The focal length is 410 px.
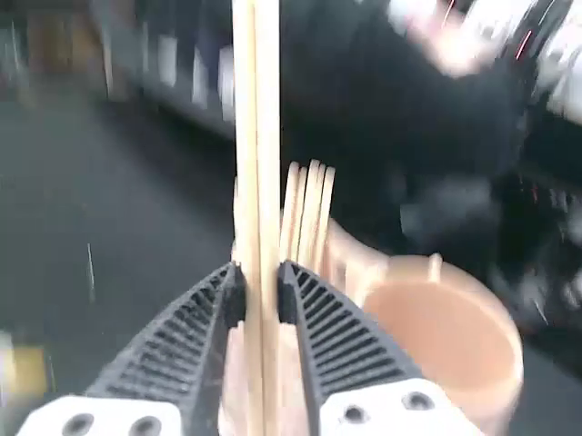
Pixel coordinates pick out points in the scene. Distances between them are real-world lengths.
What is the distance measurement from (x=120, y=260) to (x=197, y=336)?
1.173ft

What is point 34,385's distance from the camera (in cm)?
31.2

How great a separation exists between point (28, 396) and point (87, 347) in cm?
5.2

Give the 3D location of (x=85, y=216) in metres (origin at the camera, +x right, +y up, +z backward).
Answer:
(-0.222, -0.005, -0.460)

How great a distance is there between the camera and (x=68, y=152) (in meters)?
0.55

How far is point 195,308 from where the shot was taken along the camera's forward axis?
0.10m

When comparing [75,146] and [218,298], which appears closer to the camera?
[218,298]

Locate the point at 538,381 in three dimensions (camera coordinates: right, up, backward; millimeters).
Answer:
(238, -159, -389)

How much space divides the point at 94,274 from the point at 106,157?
0.21 m

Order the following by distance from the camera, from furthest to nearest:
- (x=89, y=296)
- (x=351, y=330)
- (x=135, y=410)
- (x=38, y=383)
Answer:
1. (x=89, y=296)
2. (x=38, y=383)
3. (x=351, y=330)
4. (x=135, y=410)

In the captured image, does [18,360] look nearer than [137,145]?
Yes

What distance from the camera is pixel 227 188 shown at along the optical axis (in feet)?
1.79

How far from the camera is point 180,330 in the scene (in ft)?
0.32

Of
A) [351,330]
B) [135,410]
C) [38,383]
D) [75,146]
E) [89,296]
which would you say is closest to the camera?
[135,410]

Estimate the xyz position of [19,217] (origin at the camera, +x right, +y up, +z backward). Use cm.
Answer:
(-28.4, -0.6, -44.3)

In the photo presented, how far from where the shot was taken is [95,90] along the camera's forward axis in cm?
69.6

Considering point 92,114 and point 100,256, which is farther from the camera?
point 92,114

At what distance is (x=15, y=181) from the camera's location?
0.49 meters

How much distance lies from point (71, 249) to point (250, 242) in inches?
14.27

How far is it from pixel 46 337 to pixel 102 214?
160 mm

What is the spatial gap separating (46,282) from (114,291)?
0.06 meters

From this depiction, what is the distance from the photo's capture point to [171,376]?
85 millimetres

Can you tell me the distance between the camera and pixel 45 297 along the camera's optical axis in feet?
1.23
